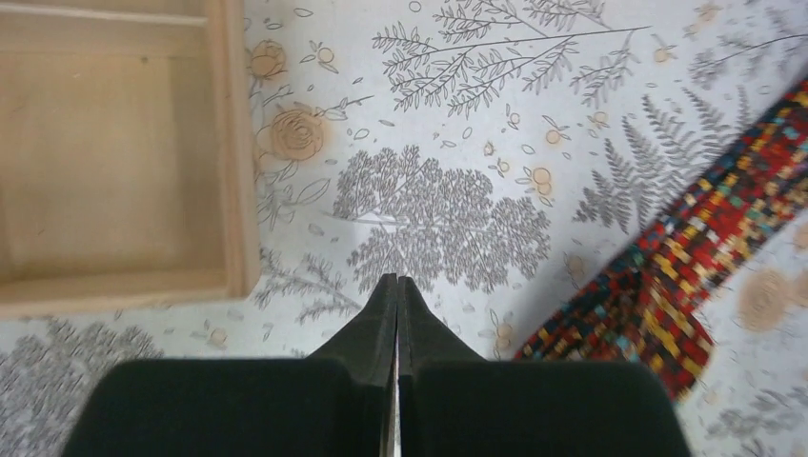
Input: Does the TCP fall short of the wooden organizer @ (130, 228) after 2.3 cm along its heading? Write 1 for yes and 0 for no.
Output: 1
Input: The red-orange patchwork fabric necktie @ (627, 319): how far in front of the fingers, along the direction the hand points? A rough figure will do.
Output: 2 cm
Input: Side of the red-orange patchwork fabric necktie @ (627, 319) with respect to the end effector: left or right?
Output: Right
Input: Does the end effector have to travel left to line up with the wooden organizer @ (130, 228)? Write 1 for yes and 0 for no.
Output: 1
